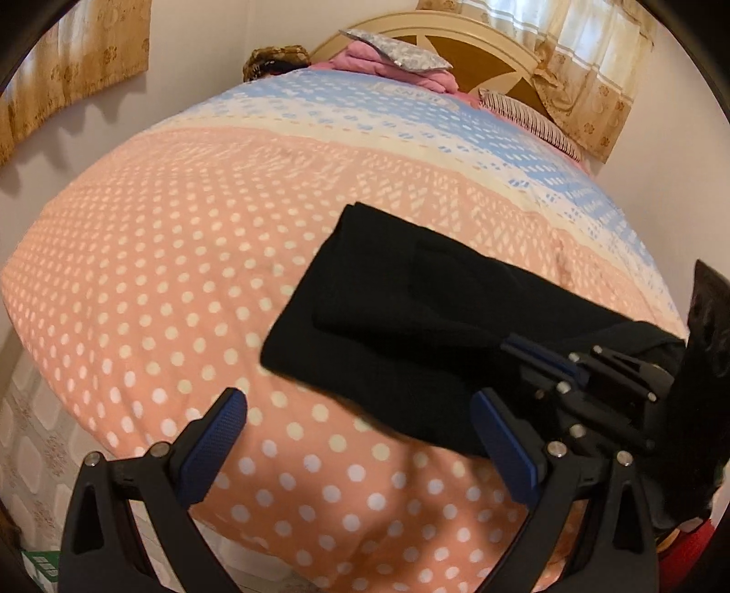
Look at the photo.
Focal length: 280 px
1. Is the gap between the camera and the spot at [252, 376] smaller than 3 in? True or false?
false
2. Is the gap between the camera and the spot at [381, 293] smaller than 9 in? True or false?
true
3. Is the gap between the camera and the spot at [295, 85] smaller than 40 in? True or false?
true
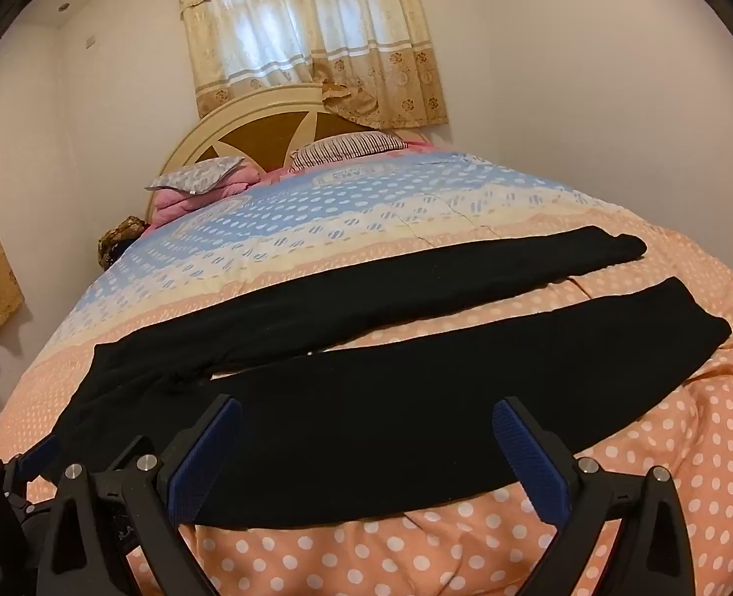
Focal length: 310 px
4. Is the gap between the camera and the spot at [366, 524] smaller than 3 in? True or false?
false
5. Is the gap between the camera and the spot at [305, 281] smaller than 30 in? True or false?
true
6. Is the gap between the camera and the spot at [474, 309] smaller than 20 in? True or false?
true
